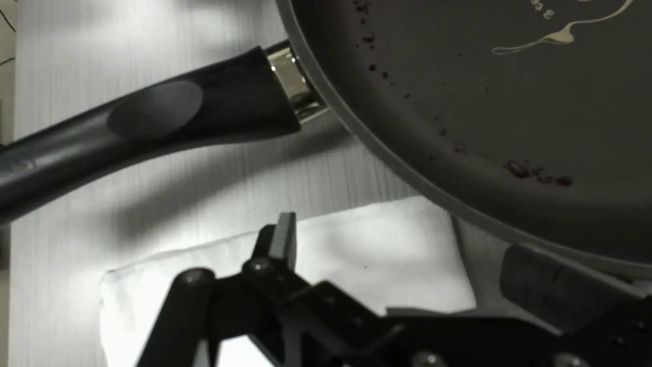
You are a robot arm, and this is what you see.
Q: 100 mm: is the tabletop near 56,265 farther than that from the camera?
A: Yes.
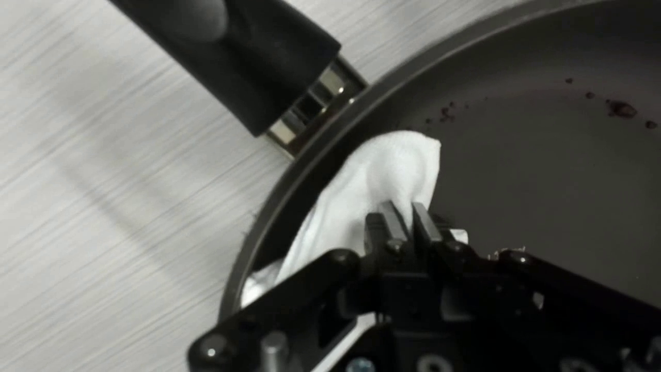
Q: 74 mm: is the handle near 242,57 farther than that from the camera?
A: Yes.
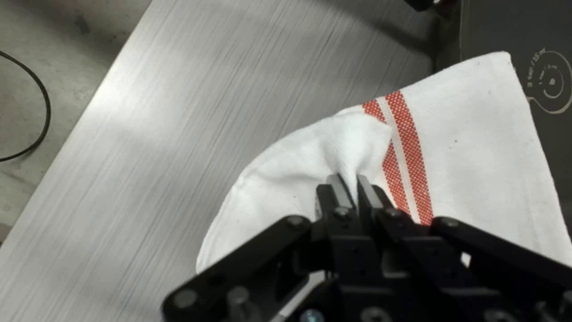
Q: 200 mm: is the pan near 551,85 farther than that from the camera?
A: Yes.
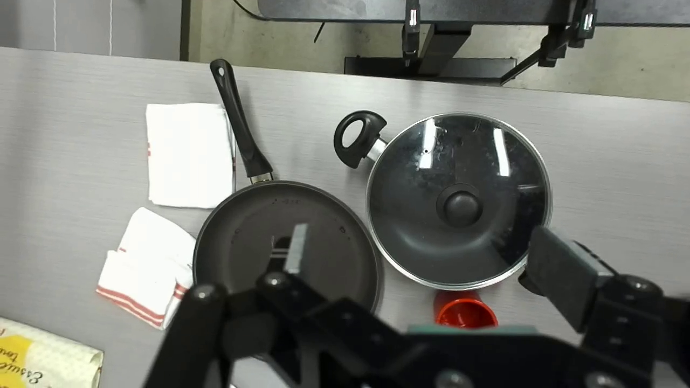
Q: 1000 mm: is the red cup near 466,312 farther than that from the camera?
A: No.
